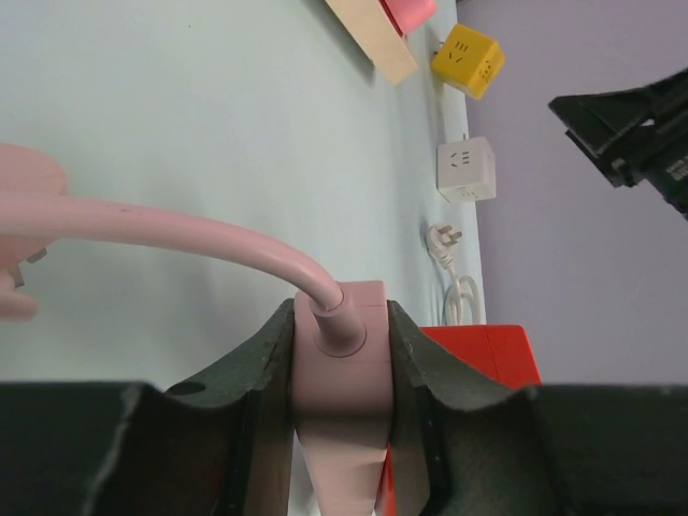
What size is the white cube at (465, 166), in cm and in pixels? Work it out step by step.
True size ≈ 7.3 cm
Opposite edges: (463, 141), (469, 200)
Apparent size = sqrt((469 - 463)^2 + (200 - 141)^2) = 59 px
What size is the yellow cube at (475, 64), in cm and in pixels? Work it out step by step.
True size ≈ 7.8 cm
Opposite edges: (443, 45), (495, 76)
Apparent size = sqrt((495 - 443)^2 + (76 - 45)^2) = 61 px
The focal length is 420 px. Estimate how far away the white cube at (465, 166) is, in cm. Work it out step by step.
Depth = focal length * true size / apparent size = 420 * 7.3 / 59 = 52.0 cm
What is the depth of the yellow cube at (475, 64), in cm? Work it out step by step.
Depth = focal length * true size / apparent size = 420 * 7.8 / 61 = 53.7 cm
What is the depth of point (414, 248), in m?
0.435
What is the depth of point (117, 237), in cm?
6.8
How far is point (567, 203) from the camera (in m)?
0.646
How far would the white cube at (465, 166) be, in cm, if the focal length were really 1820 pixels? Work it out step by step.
Depth = focal length * true size / apparent size = 1820 * 7.3 / 59 = 225.2 cm
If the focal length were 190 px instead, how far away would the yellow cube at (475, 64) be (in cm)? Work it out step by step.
Depth = focal length * true size / apparent size = 190 * 7.8 / 61 = 24.3 cm
